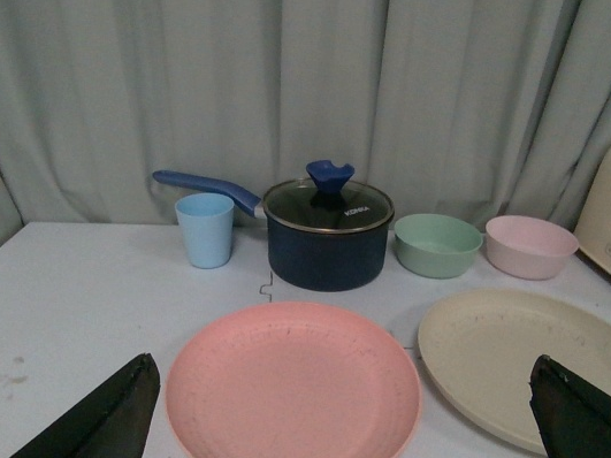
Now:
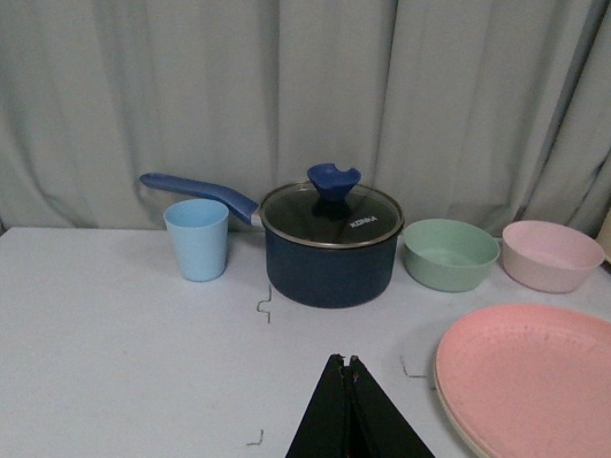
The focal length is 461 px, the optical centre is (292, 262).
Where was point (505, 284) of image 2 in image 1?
[488, 272]
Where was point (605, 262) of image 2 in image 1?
[579, 252]
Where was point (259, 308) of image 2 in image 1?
[261, 291]
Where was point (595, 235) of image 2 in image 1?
[572, 228]
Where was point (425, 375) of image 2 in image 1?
[412, 347]
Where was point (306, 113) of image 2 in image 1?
[305, 115]
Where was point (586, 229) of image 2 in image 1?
[564, 223]
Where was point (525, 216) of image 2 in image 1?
[507, 212]
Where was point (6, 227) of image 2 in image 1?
[25, 221]
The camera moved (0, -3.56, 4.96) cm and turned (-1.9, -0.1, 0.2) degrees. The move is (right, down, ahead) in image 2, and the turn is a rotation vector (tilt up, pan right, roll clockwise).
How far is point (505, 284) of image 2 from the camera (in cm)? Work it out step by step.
Same point in image 1: (488, 272)
Lens distortion: small
With the camera's turn undone = (488, 272) rotated by (1.9, 0.1, -0.2) degrees = (489, 256)
Disparity in y = 256 - 284 = -28 px
Pixels from centre = 256 - 262 = -6 px
Depth = (focal length * move down - pixels from centre * move ahead) / disparity = (461 * (-3.56) - (-6) * 4.96) / (-28) = (-1641.16 - (-29.76)) / (-28) = -1611.4 / (-28) = 57.6 cm
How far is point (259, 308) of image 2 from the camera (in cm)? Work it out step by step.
Same point in image 1: (261, 291)
Lens distortion: small
With the camera's turn undone = (261, 291) rotated by (1.9, 0.1, -0.2) degrees = (262, 276)
Disparity in y = 276 - 308 = -32 px
Pixels from centre = 276 - 262 = 14 px
Depth = (focal length * move down - pixels from centre * move ahead) / disparity = (461 * (-3.56) - 14 * 4.96) / (-32) = (-1641.16 - 69.44) / (-32) = -1710.6 / (-32) = 53.5 cm
